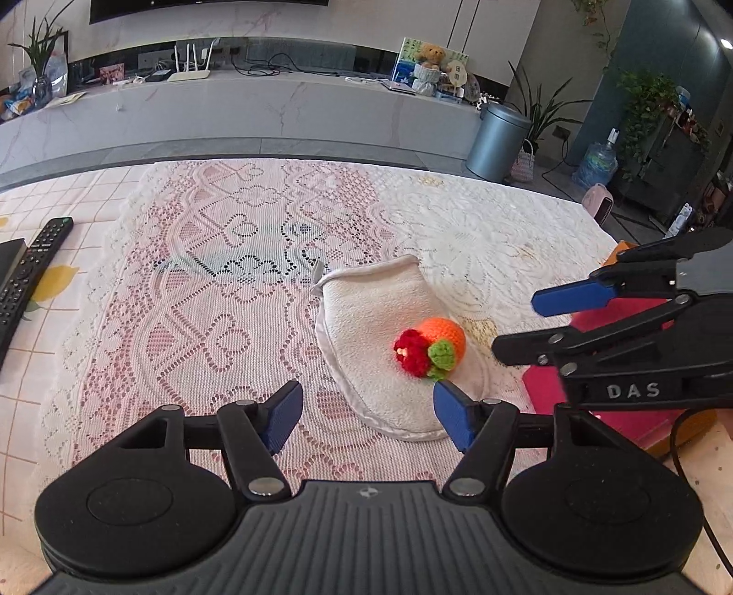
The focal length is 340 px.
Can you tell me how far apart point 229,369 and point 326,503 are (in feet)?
0.704

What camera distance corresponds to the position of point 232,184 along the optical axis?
41.0cm

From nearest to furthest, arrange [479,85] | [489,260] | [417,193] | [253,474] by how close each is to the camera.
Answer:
[253,474]
[489,260]
[417,193]
[479,85]

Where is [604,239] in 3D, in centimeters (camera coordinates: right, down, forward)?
(48.9, -13.8, 57.9)

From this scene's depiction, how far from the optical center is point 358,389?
0.811ft

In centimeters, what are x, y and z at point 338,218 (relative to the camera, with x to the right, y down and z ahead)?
(-3.6, -10.5, 40.0)

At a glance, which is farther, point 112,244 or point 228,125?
point 228,125

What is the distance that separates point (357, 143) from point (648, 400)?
1723mm

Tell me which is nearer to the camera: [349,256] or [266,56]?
[349,256]

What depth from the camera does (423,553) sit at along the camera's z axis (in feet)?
0.151

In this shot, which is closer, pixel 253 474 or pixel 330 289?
pixel 253 474

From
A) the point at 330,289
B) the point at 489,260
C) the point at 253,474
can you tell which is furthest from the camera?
the point at 489,260

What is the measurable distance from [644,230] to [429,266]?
2753 mm

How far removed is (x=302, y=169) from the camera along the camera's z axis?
46.9 cm

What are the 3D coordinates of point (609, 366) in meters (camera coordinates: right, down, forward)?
(0.094, 0.024, 0.107)

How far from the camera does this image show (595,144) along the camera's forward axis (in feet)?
6.444

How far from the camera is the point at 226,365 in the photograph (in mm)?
248

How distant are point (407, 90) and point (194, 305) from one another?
65.68 inches

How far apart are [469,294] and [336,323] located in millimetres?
167

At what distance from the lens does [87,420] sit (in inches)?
7.20

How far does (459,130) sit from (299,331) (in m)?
1.738

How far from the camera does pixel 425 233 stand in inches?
16.68

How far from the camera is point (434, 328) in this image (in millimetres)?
257
